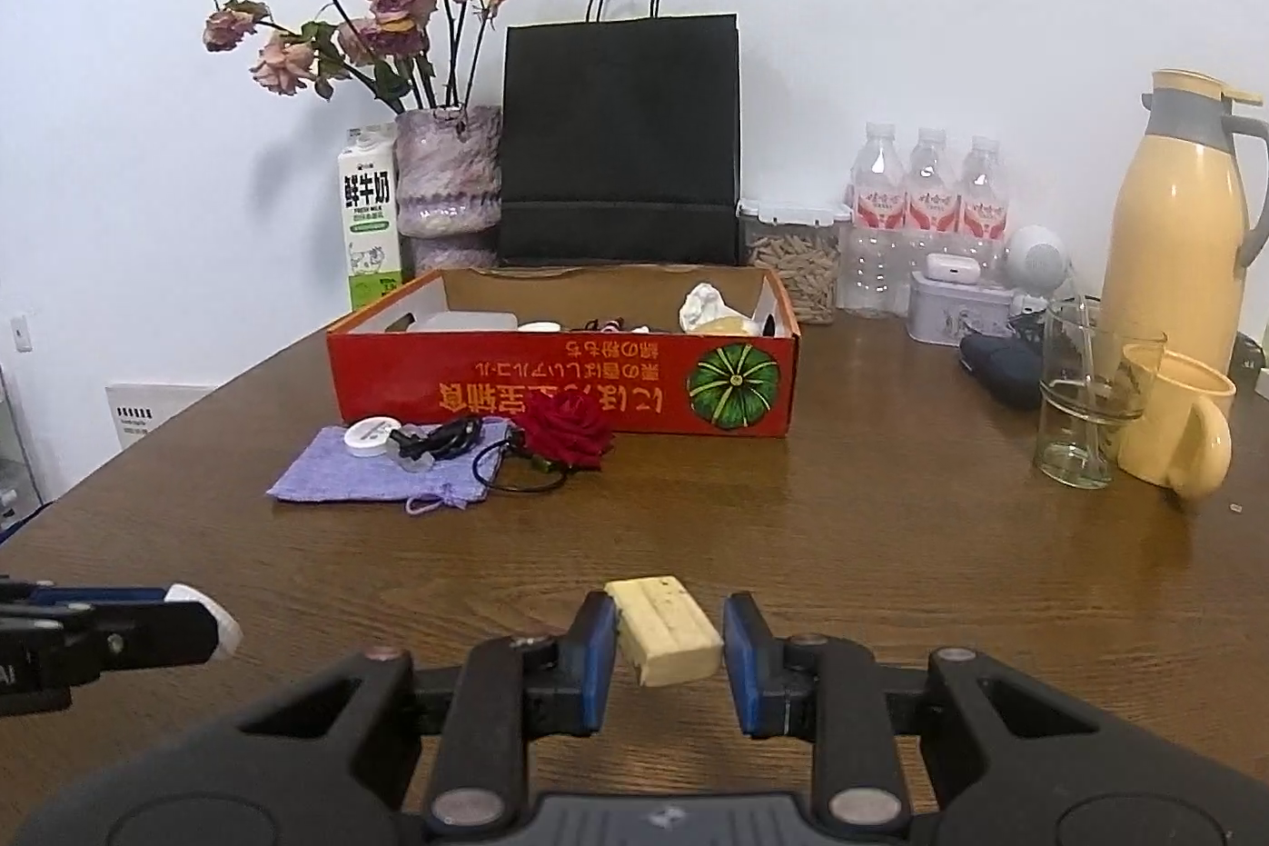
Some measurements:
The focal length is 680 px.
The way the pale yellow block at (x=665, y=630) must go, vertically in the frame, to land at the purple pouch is up.
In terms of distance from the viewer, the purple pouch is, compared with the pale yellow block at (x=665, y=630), farther.
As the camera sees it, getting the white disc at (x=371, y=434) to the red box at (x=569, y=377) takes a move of 0.130 metres right, 0.036 metres up and 0.012 metres forward.
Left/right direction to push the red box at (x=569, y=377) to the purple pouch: left.
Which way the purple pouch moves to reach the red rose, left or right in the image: right.
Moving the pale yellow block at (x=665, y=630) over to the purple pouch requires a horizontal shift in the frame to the left.
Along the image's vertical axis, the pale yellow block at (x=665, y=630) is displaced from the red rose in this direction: down.
